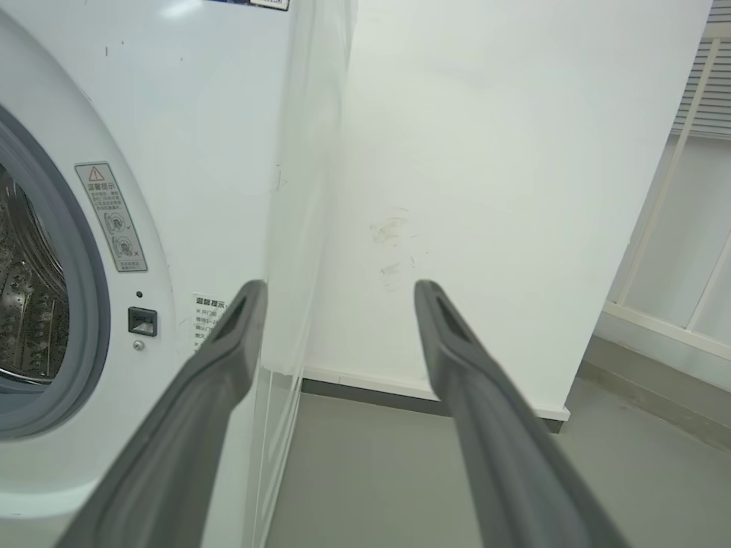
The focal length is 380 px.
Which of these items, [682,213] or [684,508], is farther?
[682,213]

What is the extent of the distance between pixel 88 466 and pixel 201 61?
383mm

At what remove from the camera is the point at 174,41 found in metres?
0.209

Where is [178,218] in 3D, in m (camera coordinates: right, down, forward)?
(-0.125, -0.037, 0.241)

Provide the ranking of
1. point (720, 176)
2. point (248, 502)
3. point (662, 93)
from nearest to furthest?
point (248, 502)
point (662, 93)
point (720, 176)

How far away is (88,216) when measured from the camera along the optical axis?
26.1 centimetres

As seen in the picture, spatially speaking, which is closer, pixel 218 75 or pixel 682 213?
pixel 218 75

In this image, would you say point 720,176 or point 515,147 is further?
point 720,176

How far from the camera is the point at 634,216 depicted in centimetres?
86.9

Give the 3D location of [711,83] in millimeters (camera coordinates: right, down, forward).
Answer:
(1078, -595, 1193)

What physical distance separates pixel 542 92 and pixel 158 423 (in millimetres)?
939

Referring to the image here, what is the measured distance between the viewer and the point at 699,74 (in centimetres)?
119.9

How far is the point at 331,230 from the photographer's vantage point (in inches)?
35.31

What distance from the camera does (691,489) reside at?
36.60 inches

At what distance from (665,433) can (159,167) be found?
57.53 inches

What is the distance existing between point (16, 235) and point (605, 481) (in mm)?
1355

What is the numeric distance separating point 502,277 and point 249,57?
0.823 metres

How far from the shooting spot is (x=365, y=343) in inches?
38.83

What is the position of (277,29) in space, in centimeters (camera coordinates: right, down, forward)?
(-5.0, -14.0, 20.8)

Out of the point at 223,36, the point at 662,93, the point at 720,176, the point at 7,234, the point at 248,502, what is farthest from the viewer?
the point at 720,176

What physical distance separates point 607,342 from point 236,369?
1.754m

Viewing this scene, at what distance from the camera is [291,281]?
370 millimetres

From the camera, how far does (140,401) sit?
0.313 m
